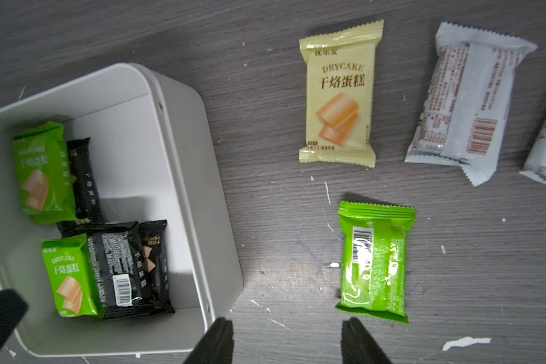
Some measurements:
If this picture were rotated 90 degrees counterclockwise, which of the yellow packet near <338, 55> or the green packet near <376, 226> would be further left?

the yellow packet

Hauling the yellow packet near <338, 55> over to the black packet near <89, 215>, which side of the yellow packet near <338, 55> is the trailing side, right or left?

right

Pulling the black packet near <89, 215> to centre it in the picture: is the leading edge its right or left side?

right

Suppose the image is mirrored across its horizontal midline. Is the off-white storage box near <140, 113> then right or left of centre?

left

